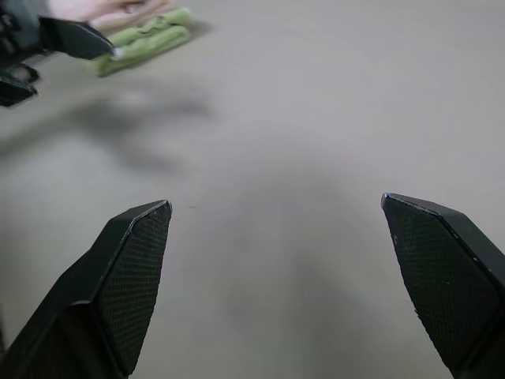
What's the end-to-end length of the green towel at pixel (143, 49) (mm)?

~153 millimetres

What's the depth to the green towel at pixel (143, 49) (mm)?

~441 millimetres

